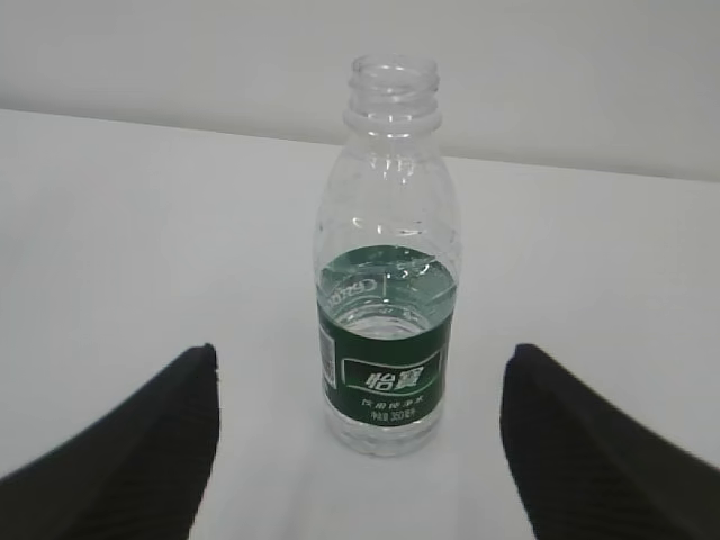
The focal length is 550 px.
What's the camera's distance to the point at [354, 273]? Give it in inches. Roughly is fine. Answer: 7in
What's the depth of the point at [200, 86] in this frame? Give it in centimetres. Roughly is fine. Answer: 52cm
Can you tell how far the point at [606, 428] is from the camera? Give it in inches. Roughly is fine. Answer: 3in
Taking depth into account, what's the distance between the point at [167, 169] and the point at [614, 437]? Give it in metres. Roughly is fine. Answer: 0.44m
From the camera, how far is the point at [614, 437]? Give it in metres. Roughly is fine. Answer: 0.08m
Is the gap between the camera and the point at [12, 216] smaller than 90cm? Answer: Yep
